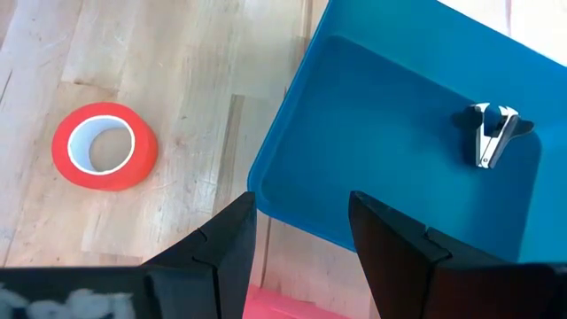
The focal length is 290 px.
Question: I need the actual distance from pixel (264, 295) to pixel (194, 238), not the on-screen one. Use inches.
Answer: 7 in

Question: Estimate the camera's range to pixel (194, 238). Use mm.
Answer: 69 mm

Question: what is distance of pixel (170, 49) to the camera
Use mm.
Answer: 239 mm

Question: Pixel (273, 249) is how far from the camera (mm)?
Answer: 223 mm

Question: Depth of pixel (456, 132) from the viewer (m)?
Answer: 0.26 m

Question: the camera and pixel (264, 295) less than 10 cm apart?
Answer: no

